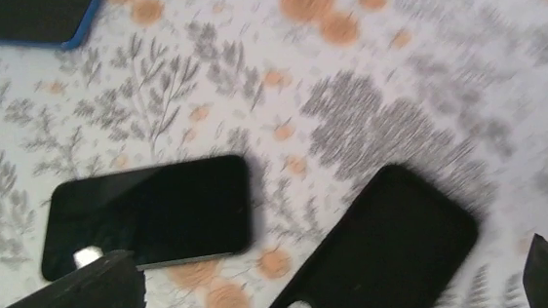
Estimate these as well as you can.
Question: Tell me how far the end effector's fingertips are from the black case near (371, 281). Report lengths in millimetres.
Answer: 177 millimetres

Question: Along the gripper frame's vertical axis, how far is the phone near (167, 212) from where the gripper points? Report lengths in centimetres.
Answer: down: 10.7 centimetres

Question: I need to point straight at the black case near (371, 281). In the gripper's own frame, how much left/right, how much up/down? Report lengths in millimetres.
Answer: right: 17 millimetres, down: 128 millimetres

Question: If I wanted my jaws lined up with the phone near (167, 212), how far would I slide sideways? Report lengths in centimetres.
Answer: left: 12.1 centimetres

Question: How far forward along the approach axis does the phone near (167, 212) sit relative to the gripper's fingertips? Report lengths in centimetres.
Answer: 15.8 centimetres

